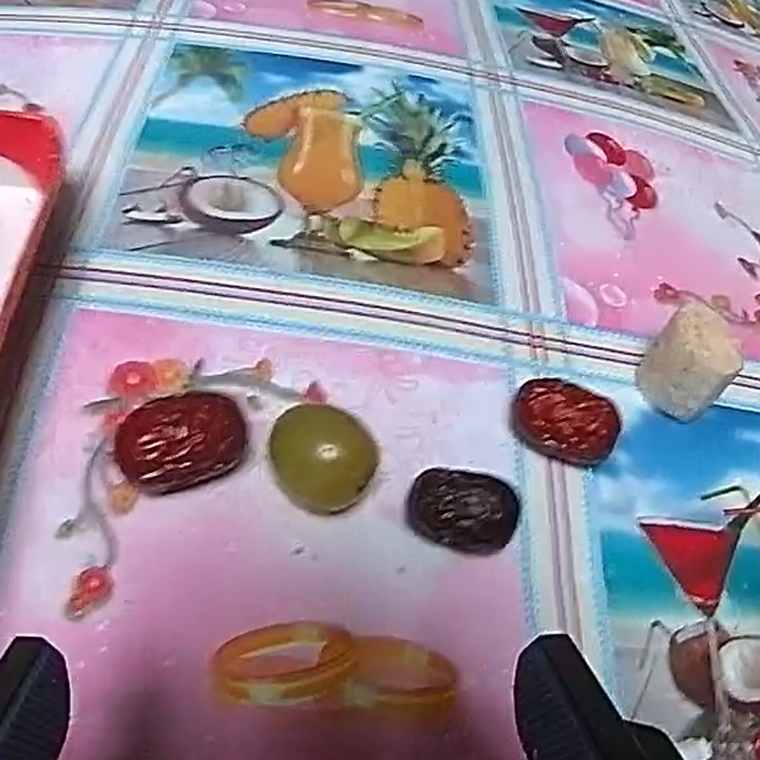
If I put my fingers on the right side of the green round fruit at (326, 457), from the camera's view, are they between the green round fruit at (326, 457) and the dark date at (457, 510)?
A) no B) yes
B
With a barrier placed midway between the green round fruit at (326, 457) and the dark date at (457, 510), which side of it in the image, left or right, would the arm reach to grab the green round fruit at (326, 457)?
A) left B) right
A
